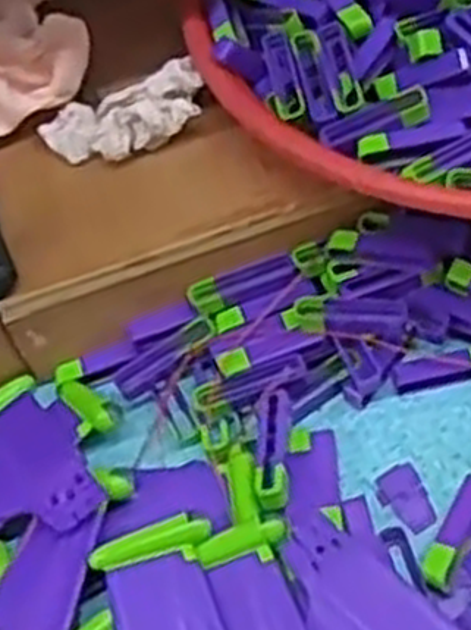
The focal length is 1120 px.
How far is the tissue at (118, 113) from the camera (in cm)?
49.0
